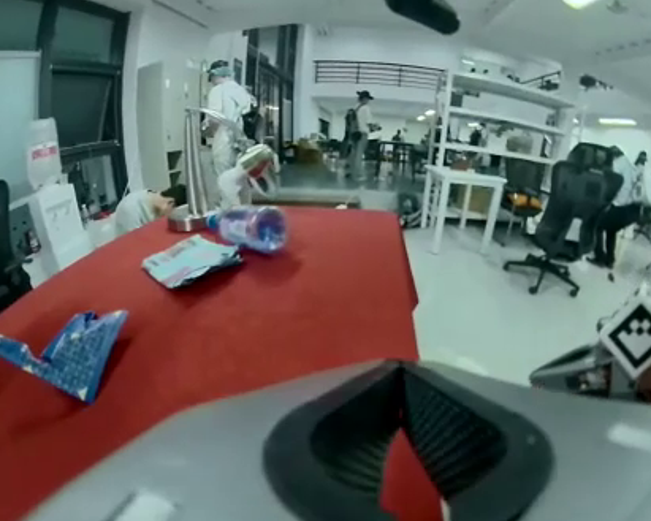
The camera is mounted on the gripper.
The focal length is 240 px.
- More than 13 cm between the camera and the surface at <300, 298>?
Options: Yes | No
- Yes
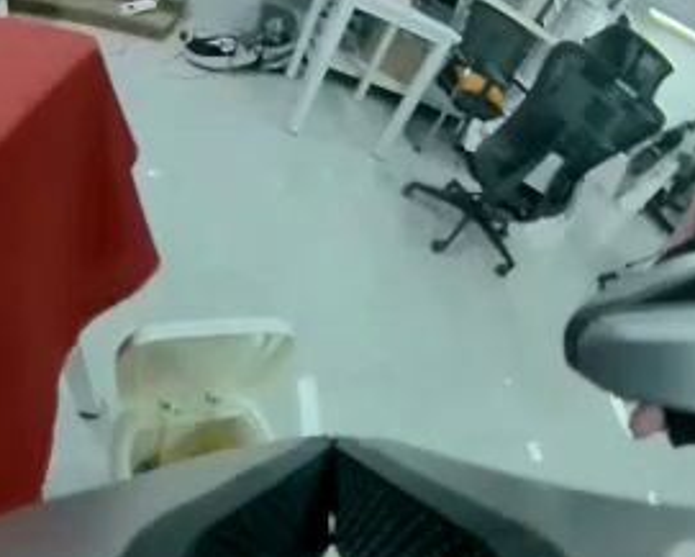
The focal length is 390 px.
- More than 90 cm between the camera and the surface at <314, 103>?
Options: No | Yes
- Yes
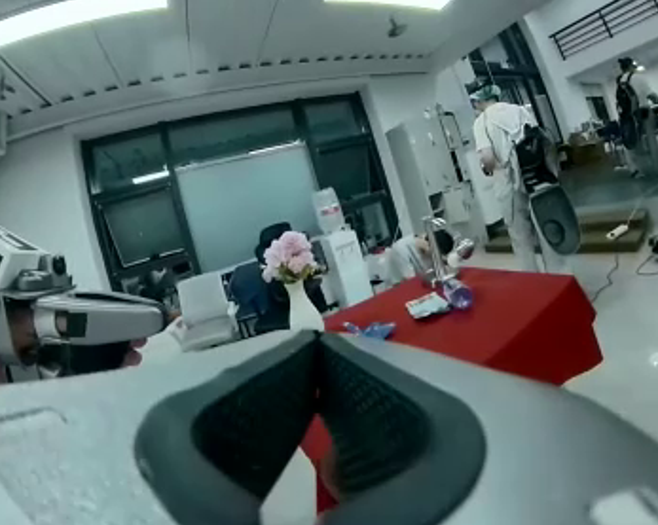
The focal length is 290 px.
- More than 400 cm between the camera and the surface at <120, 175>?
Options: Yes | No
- No
